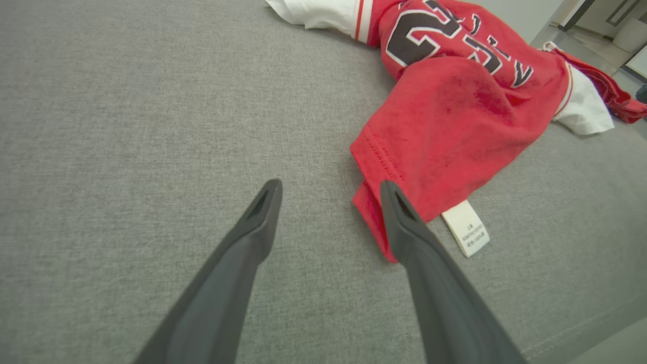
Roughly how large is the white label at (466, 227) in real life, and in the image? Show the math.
True span ≈ 3.1 cm
Edge pixels: (454, 206), (479, 250)
Apparent span = sqrt((479 - 454)^2 + (250 - 206)^2) = 51 px
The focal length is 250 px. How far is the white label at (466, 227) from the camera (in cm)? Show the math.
Distance = focal length * true span / apparent span = 250 * 3.1 / 51 = 15.2 cm
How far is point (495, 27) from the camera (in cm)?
26.2
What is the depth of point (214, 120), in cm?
16.2
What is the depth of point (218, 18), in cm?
24.7
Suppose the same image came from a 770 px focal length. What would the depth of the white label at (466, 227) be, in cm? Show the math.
Distance = focal length * true span / apparent span = 770 * 3.1 / 51 = 46.8 cm
